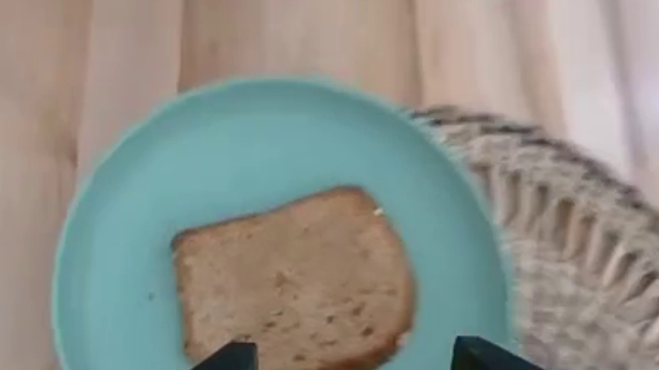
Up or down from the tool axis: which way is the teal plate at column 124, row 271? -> Move the gripper down.
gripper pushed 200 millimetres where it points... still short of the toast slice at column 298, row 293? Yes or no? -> No.
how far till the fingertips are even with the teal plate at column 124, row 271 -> Around 115 millimetres to go.
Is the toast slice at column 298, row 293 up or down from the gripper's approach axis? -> Go down.
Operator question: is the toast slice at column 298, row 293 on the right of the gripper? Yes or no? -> No.
